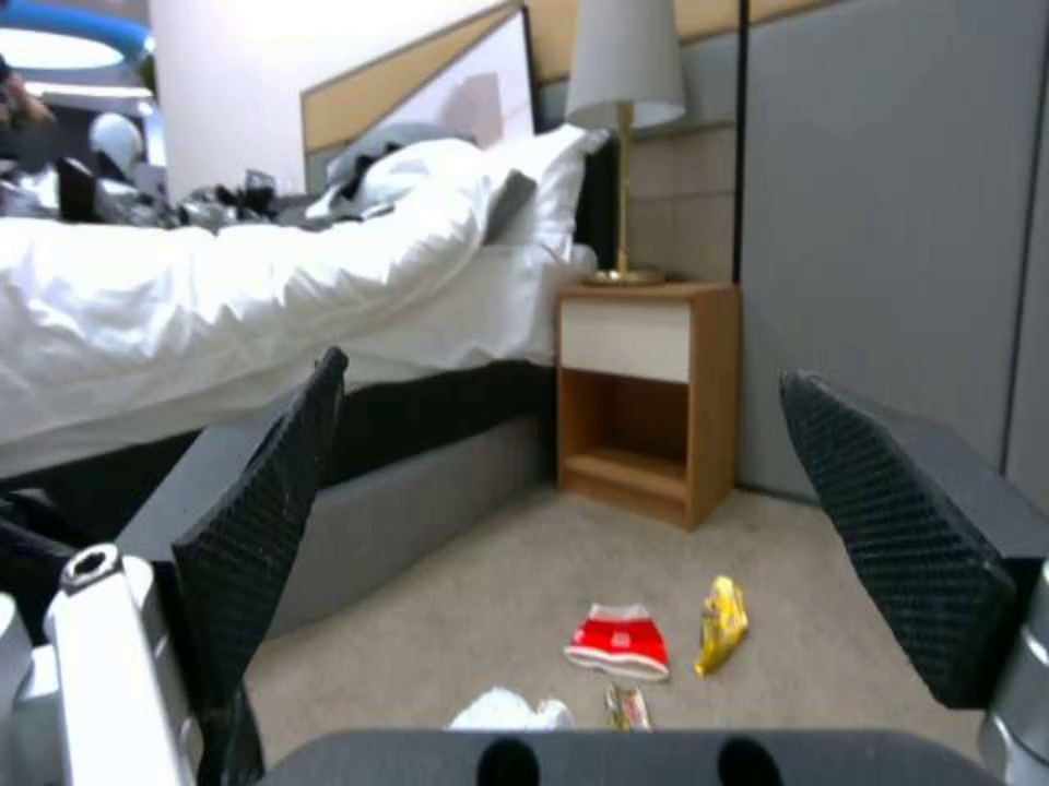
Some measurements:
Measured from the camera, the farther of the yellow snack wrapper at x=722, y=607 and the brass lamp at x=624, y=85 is the brass lamp.
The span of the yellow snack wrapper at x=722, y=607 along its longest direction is 5.6 inches.
